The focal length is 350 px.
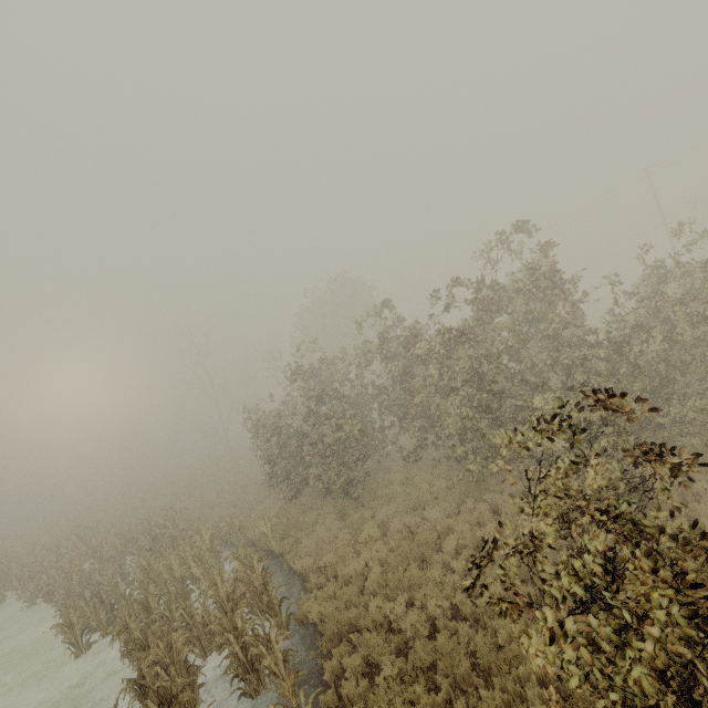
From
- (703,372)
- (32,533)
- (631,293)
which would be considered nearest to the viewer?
(703,372)

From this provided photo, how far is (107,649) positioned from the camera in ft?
37.3

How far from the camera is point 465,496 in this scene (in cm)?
1142

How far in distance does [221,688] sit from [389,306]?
13.2 meters

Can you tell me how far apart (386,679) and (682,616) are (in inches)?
233

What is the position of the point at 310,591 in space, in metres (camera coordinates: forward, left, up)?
(9.84, 1.21, -6.59)

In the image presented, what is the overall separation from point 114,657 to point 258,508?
688 centimetres

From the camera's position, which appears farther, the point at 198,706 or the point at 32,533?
the point at 32,533

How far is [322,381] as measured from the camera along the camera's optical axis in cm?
1894

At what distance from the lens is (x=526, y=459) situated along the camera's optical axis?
10.3 m

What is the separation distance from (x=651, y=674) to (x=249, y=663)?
7517 mm

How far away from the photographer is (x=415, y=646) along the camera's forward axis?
639 cm

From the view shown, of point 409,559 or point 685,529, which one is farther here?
point 409,559

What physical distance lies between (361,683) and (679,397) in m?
9.94

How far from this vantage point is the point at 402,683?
622 cm

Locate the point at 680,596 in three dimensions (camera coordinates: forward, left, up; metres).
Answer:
(2.21, -2.04, -1.51)

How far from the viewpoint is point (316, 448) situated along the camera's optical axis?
14961 millimetres

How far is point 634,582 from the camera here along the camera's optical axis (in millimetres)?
2258

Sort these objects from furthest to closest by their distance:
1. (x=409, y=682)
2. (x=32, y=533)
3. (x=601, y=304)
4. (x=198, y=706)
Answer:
(x=601, y=304) > (x=32, y=533) > (x=198, y=706) > (x=409, y=682)

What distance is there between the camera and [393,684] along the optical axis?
5934 millimetres

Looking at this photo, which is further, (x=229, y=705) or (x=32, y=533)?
(x=32, y=533)

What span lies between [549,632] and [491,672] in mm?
4976
